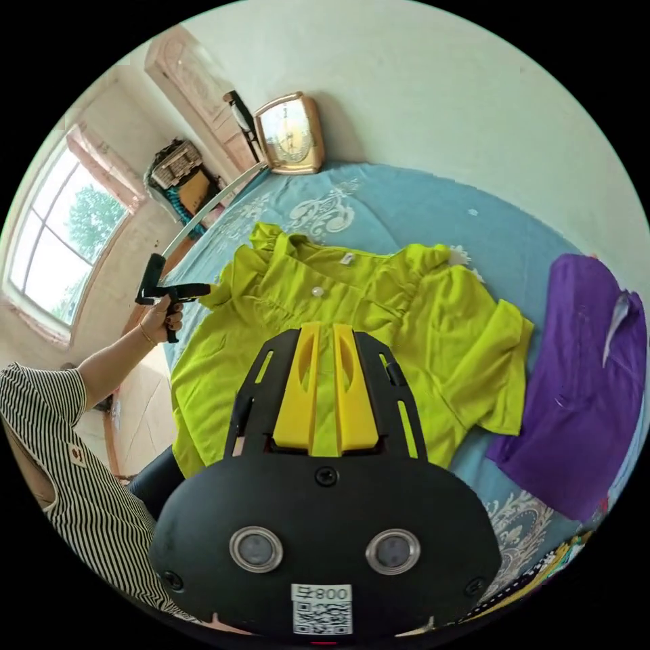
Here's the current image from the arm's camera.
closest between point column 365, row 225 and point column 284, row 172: Point column 365, row 225
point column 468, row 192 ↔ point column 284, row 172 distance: 0.869 m
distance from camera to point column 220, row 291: 0.469 m
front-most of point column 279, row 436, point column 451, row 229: Point column 279, row 436
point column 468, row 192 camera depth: 0.389 m
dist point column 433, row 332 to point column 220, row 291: 0.520 m
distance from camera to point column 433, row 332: 0.304 m
